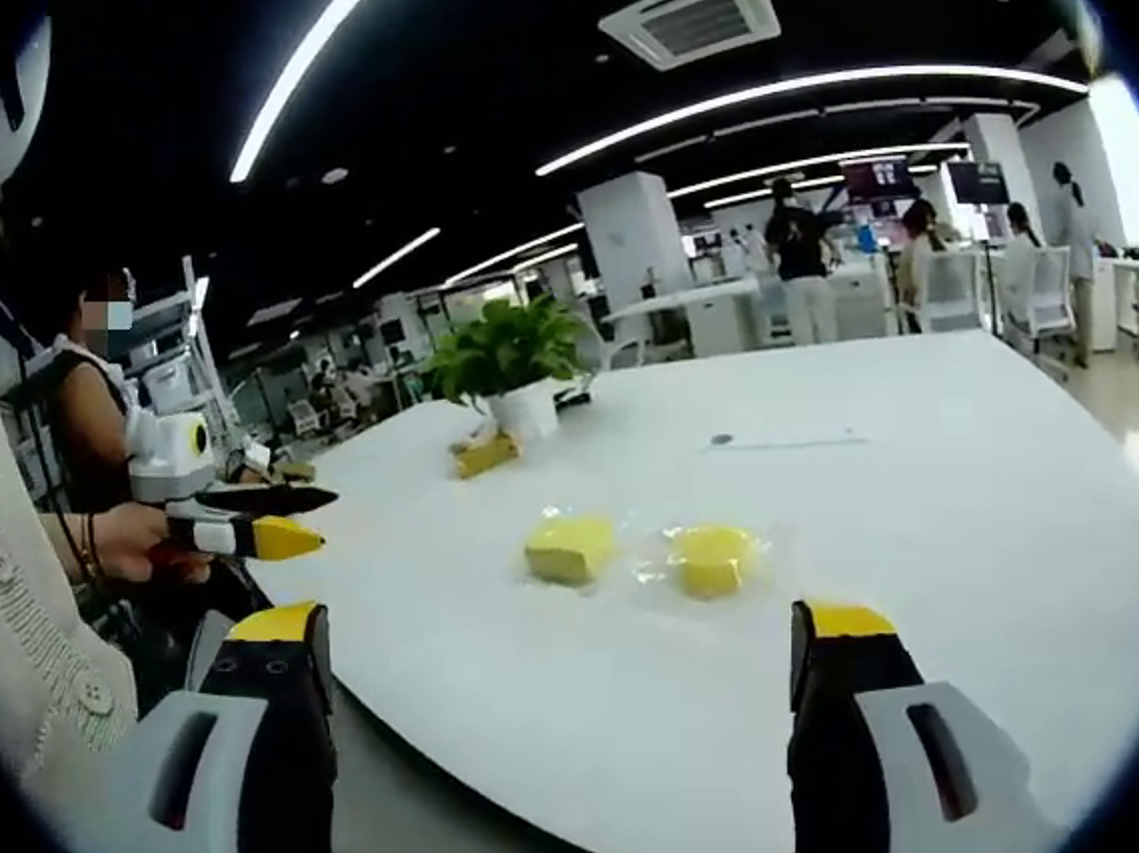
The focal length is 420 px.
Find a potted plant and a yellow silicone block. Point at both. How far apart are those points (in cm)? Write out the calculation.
Potted plant: at (502, 360), depth ≈ 80.3 cm
Yellow silicone block: at (568, 550), depth ≈ 43.5 cm
Offset across the image ≈ 28.3 cm
Depth offset = 80.3 - 43.5 = 36.8 cm
Total distance = √(offset across the image² + depth offset²) = √(28.3² + 36.8²) = 46.4 cm
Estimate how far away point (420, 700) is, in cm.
31.8
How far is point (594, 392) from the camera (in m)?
1.22
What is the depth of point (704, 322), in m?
3.18
